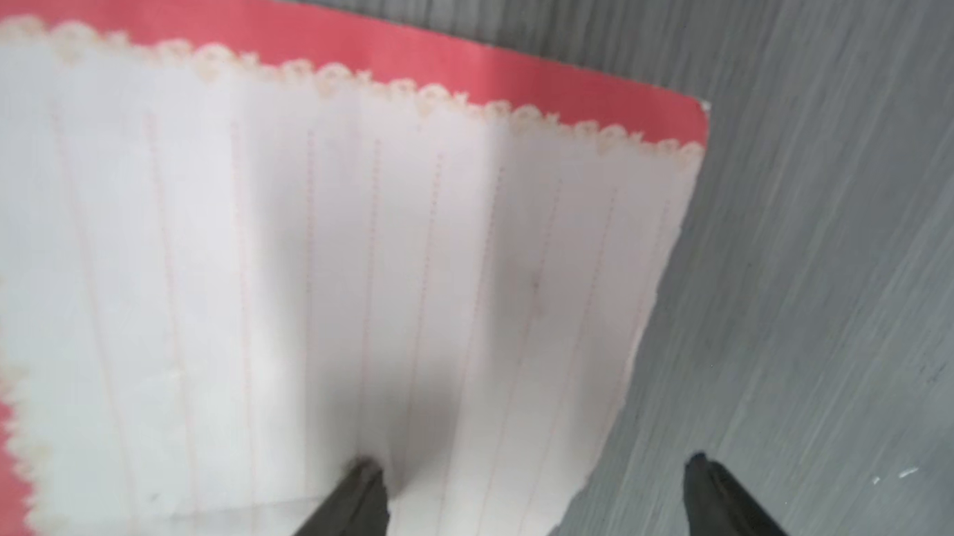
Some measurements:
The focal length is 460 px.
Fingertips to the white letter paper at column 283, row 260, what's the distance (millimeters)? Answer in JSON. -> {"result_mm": 65}
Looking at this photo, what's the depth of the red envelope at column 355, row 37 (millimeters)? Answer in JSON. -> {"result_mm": 58}
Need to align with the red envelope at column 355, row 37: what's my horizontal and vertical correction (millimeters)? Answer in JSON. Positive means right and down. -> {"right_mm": -22, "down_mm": -82}
